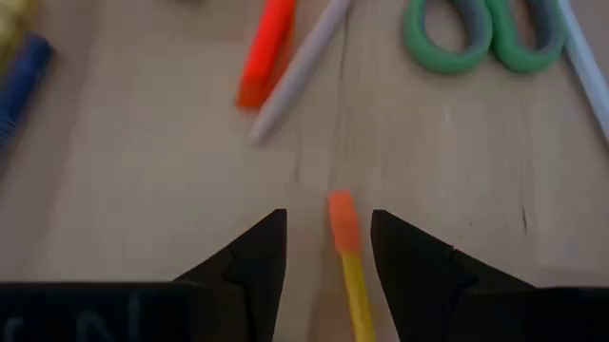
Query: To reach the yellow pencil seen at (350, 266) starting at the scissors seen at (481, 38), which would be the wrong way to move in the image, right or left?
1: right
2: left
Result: 1: right
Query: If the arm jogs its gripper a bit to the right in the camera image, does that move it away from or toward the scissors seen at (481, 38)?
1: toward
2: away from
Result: 1: toward
